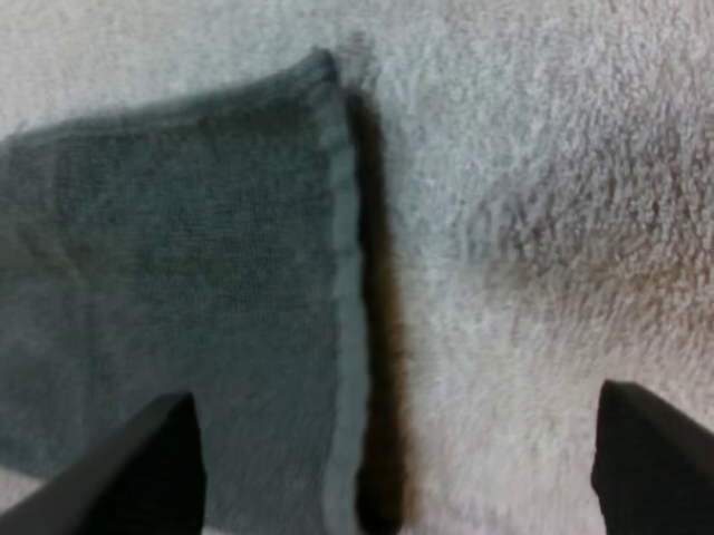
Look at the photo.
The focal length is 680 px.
Find the depth of the surface at [106, 289]. Give it in cm. Leave out the unit.
=> 27.1
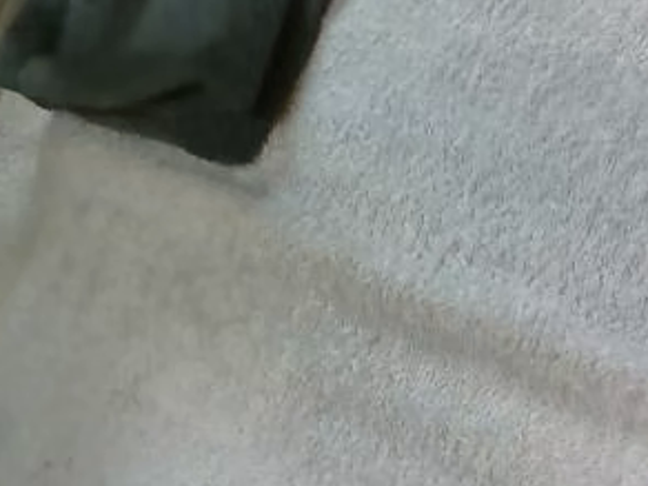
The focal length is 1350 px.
Find the depth of the surface at [223, 27]. Give it in cm. Leave out the unit.
=> 56.8
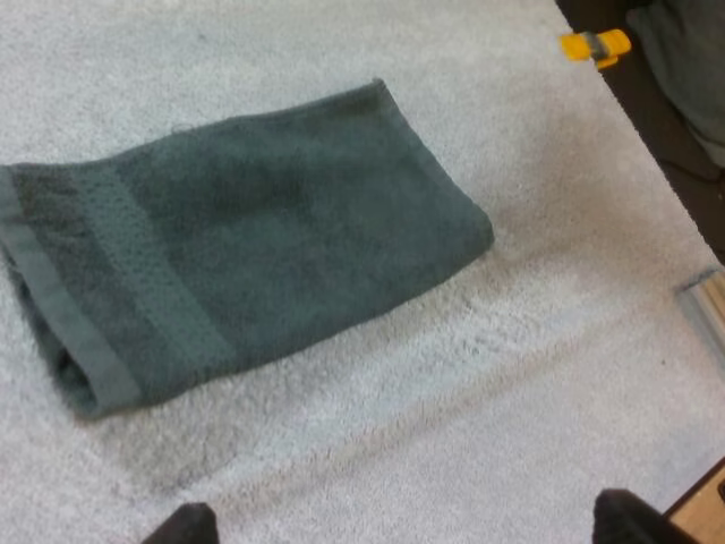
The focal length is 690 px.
Find the depth of the surface at [539, 297]. Give it in cm. Leave out the unit.
=> 47.9
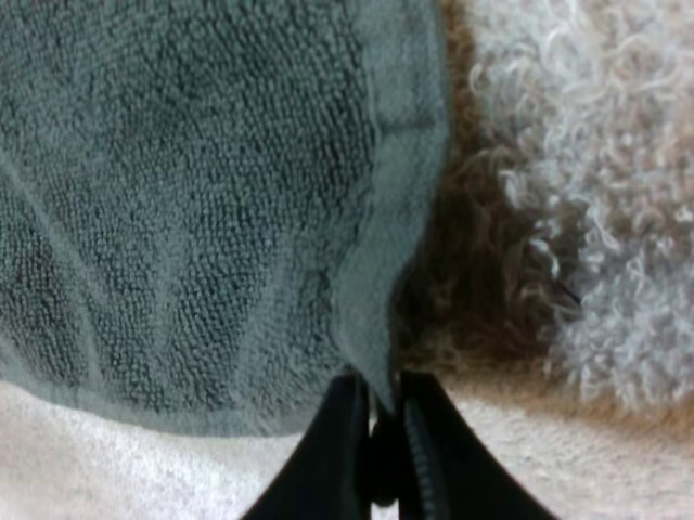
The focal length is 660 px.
Find the depth of the surface at [171, 302]. Give it in cm. Leave out the unit.
=> 14.8
